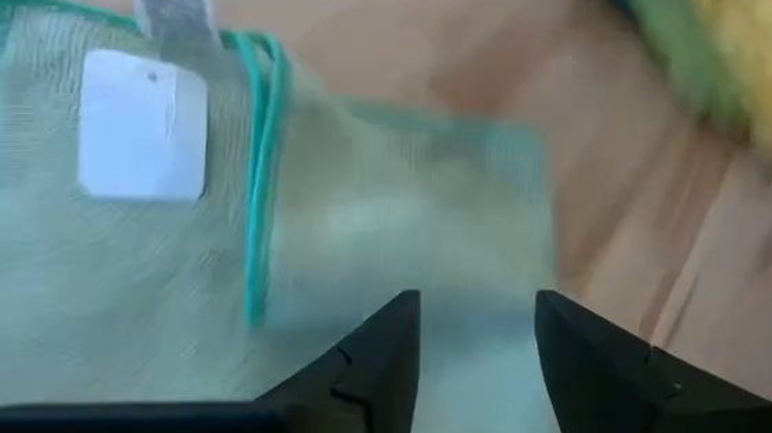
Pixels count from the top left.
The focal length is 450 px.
Operator: How far must the end effector travel sideways and vertically to aim directly at the white tag, in cm? Leave out the unit. Count left and up as positive.
Robot: [+12.1, +4.8]
Operator: How far back from the lens is the white tag, in cm? Leave out the unit.
Robot: 16.1
